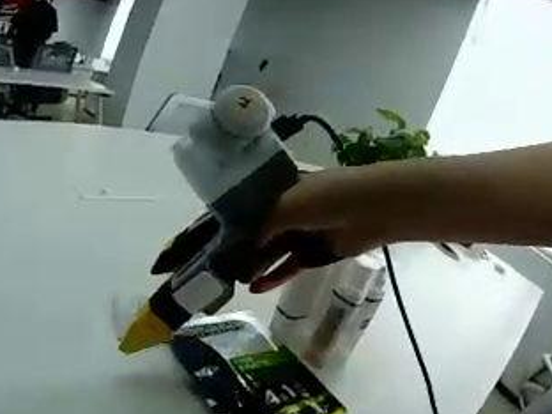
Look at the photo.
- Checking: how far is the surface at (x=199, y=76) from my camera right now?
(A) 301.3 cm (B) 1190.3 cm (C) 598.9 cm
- A
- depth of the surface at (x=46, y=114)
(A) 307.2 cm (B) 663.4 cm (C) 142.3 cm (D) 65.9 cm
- A
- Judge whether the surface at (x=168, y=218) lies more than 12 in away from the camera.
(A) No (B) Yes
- B
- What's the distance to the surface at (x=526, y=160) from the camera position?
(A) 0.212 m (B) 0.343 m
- A
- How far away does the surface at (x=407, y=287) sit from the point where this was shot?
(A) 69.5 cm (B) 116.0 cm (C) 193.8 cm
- A
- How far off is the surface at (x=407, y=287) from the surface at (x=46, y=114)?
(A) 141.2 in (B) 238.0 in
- A
